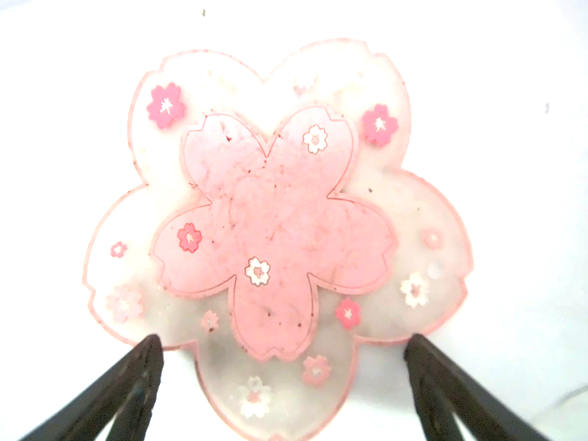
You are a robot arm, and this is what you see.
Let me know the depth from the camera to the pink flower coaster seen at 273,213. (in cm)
Around 10.3 cm

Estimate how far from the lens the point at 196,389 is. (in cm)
Around 10.3 cm

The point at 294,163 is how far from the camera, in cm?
Around 10.3 cm

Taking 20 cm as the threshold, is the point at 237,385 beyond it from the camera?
No

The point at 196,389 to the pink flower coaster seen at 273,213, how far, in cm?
Around 7.5 cm

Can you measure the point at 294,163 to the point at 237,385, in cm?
Around 8.9 cm

